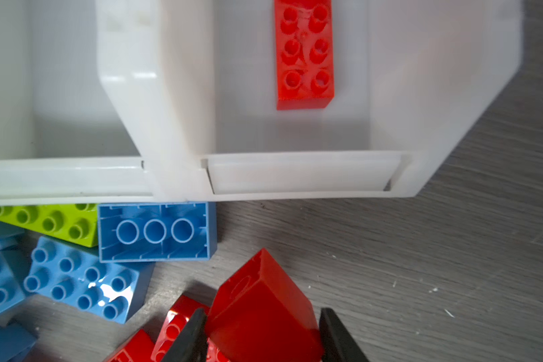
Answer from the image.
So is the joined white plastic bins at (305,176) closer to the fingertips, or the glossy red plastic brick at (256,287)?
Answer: The glossy red plastic brick — that one's closer.
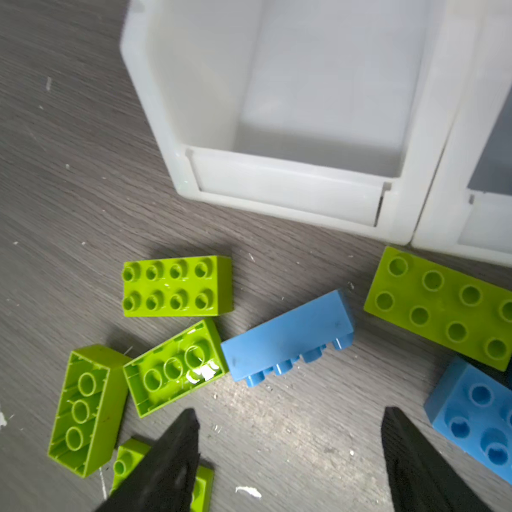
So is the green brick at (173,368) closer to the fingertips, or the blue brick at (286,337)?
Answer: The blue brick — that one's closer.
